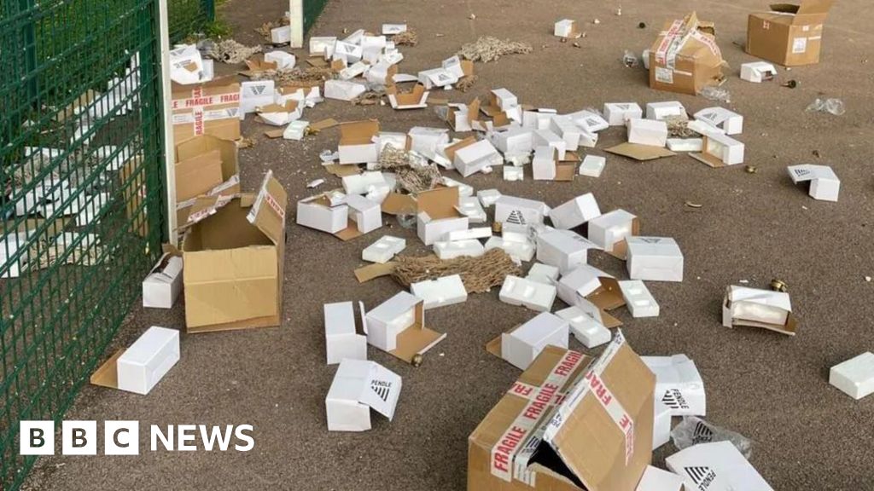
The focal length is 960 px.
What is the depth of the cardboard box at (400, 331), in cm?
336.9
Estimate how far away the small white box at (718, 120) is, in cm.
562.9
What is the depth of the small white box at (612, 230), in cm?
416.8
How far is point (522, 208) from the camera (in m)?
4.316
